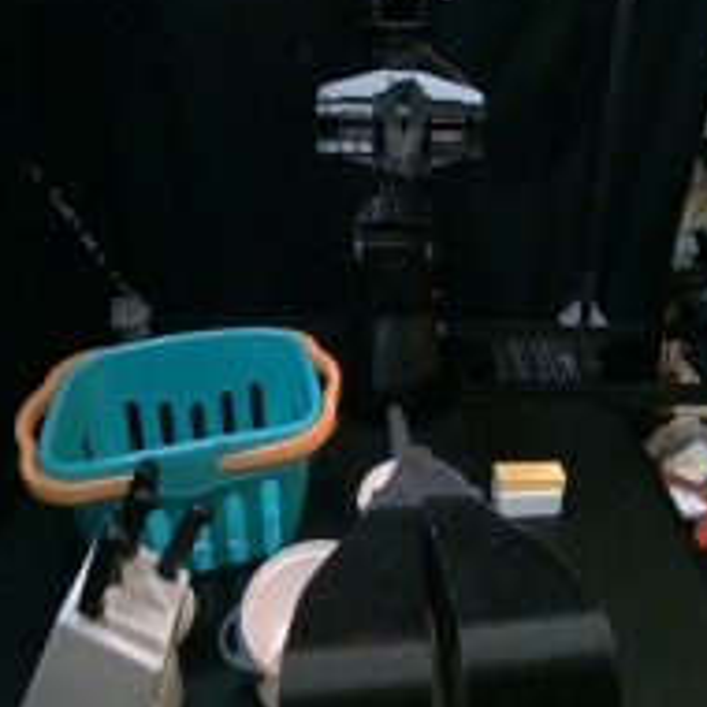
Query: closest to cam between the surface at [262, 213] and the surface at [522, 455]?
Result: The surface at [522, 455]
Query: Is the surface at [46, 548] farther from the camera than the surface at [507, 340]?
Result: No
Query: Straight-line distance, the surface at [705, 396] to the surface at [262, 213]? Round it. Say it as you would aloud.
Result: Sixty-six centimetres
